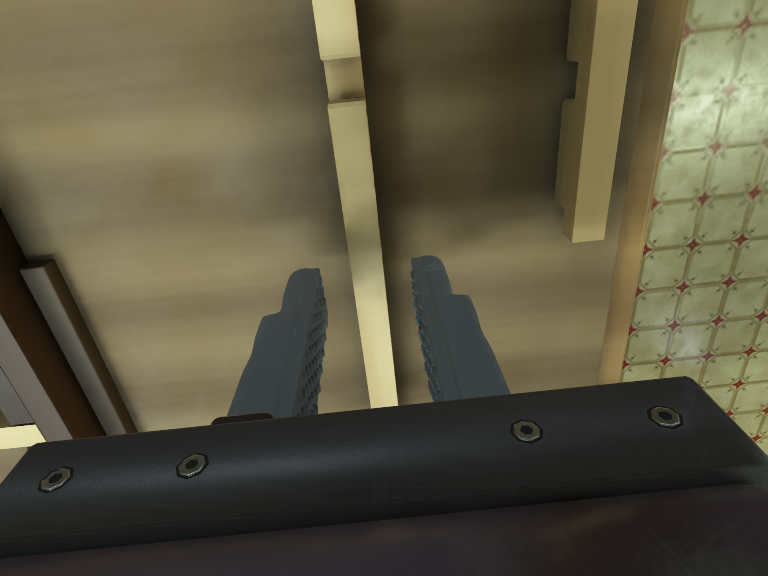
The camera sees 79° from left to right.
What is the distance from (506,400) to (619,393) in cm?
1.8

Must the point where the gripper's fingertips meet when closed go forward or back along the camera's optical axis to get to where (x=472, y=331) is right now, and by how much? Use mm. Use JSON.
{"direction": "back", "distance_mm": 48}

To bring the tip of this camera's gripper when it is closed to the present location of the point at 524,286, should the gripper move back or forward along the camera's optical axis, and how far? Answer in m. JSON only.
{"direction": "forward", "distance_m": 0.038}

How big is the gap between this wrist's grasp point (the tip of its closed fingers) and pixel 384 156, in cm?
5.0

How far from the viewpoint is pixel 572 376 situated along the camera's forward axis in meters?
0.227

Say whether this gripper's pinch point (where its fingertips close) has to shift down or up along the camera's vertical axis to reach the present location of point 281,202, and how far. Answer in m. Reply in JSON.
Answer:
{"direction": "up", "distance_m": 0.033}

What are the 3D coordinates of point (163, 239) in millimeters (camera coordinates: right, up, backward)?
(-88, 19, -185)

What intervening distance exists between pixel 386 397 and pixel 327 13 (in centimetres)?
14.5

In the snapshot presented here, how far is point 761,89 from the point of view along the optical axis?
938 millimetres

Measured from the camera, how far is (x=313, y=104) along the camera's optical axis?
0.536 ft

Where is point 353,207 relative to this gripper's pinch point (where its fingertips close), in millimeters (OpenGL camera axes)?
(-5, 28, 3)

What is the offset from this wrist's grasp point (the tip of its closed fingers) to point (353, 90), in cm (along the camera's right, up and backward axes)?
(-0.4, 6.5, 1.1)

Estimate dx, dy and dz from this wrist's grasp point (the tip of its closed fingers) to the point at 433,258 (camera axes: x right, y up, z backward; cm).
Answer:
(2.2, 1.0, 0.9)

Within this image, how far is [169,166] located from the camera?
17.1cm

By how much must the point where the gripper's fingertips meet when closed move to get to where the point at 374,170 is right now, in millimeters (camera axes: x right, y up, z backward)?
(2, 44, -12)

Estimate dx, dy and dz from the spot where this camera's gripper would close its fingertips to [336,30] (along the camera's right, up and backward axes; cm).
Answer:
(-0.8, 7.5, 2.8)

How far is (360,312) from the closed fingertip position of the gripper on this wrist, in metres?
0.020

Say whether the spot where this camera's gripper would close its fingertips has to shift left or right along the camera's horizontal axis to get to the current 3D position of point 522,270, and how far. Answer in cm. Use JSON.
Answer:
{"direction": "right", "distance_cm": 6.5}

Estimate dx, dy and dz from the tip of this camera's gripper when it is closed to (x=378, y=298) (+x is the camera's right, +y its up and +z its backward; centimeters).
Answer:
(0.3, -0.4, -1.5)
